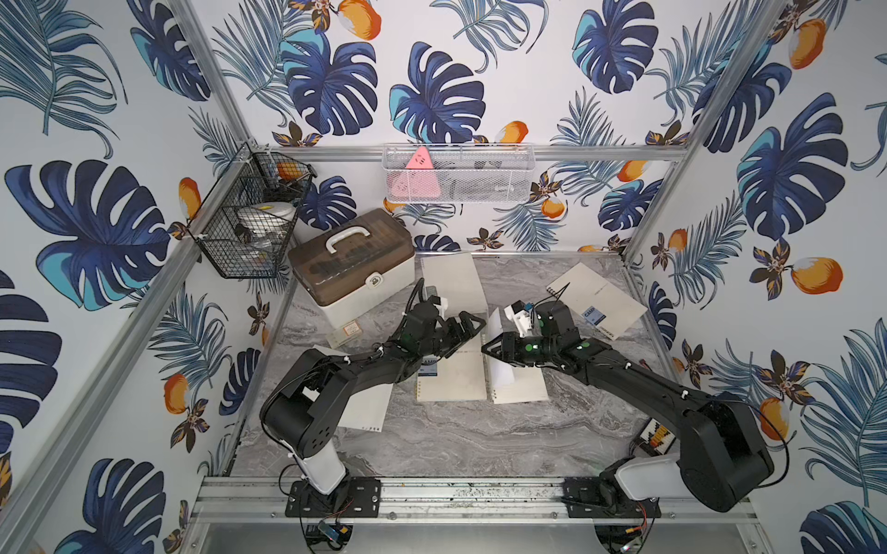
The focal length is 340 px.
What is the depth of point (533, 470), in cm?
80.1
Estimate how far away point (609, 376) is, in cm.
57.3
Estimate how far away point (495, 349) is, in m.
0.85
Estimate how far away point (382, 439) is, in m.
0.85
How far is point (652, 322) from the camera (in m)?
1.12
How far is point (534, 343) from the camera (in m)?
0.74
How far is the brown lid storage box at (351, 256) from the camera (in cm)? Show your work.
Real size ≈ 18.4 cm
Edge pixels: (337, 228), (365, 283)
Apparent size = √((365 - 337)² + (283 - 228)²) = 62 px
Depth = focal length · real size / apparent size = 340 · 18.4 / 62 = 100.9 cm
